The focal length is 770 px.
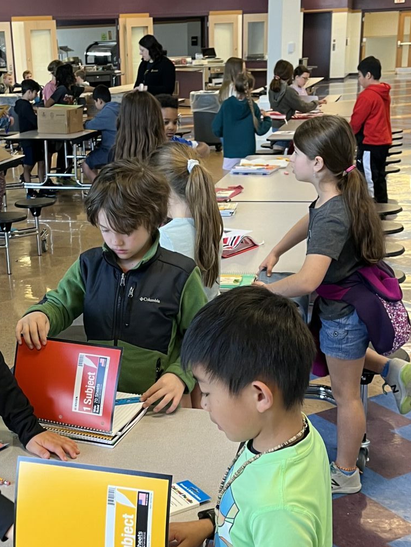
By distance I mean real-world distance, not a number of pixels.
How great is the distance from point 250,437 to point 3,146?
24.4ft

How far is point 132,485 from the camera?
4.24 ft

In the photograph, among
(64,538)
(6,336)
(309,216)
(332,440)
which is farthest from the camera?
(6,336)

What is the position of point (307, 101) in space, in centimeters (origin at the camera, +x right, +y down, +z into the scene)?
(123, -210, 984)

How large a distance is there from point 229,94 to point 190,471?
639 cm

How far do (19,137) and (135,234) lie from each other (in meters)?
6.67

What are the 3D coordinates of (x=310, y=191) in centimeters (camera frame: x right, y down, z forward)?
(69, -54, 530)

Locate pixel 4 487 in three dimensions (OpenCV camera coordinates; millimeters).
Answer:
(-461, 491, 1707)

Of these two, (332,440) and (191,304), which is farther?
(332,440)

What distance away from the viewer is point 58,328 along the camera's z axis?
2.37 meters

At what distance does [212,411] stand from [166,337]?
43.1 inches

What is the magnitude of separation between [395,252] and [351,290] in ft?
5.22

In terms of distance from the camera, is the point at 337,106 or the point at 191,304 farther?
the point at 337,106

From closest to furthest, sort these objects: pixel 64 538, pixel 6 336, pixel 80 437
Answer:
pixel 64 538 → pixel 80 437 → pixel 6 336

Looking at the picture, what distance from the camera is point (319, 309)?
3086 millimetres

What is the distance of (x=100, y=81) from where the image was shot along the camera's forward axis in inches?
627

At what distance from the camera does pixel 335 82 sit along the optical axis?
2413 cm

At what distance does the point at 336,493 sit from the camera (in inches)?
124

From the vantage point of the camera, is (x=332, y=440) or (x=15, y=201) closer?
(x=332, y=440)

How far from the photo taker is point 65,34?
790 inches

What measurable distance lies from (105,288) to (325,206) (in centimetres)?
99

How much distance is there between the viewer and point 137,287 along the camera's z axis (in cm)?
233

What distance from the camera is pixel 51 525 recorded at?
134 cm
